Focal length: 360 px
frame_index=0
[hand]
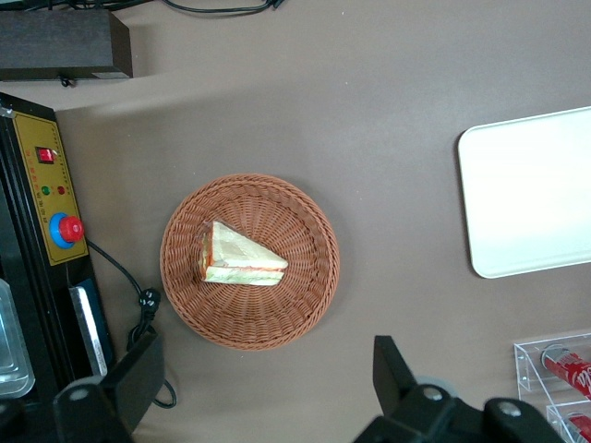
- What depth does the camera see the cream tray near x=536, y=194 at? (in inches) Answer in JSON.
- {"result_in": 24.2}
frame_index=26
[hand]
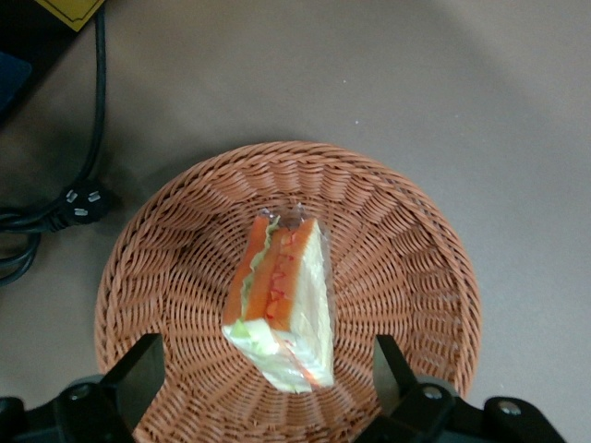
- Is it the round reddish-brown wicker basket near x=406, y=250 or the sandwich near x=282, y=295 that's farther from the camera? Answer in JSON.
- {"result": "round reddish-brown wicker basket"}
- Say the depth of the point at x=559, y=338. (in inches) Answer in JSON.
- {"result_in": 13.3}
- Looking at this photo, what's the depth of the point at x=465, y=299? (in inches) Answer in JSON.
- {"result_in": 10.5}
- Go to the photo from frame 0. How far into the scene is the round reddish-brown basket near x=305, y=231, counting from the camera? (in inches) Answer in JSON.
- {"result_in": 24.0}
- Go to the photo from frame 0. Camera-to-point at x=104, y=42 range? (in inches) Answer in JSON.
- {"result_in": 20.8}
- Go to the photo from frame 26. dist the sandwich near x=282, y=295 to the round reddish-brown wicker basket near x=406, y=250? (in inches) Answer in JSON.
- {"result_in": 5.5}
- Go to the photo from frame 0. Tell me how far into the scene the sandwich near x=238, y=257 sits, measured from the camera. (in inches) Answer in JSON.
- {"result_in": 20.9}
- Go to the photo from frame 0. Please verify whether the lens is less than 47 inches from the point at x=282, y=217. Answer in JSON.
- {"result": true}
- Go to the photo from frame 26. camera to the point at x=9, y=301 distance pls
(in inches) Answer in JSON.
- {"result_in": 12.3}
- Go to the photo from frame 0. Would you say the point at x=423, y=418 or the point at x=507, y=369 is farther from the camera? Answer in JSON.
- {"result": "point at x=507, y=369"}
